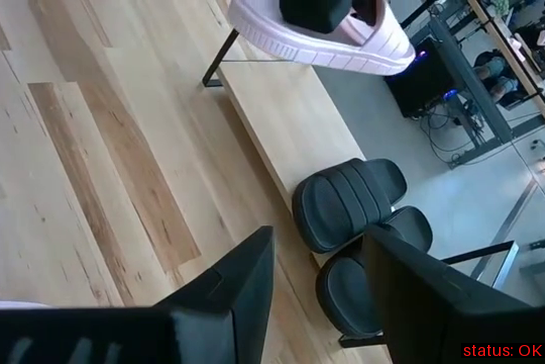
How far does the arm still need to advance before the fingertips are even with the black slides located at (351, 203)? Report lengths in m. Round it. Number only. 0.27
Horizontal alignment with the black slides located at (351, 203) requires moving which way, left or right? right
